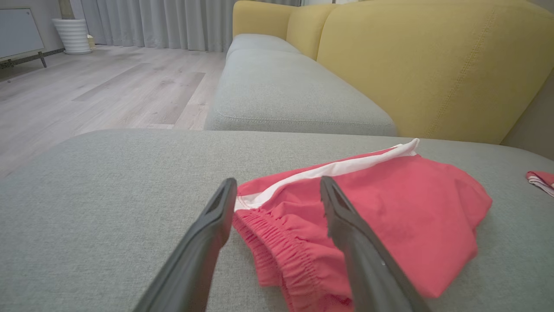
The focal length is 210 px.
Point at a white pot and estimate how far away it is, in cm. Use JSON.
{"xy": [72, 30], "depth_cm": 226.3}
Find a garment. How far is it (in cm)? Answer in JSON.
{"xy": [422, 203], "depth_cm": 22.2}
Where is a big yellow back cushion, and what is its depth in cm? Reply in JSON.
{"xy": [447, 60], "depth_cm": 51.6}
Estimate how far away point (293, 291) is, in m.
0.120
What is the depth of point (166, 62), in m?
2.402
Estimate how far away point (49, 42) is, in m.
2.184
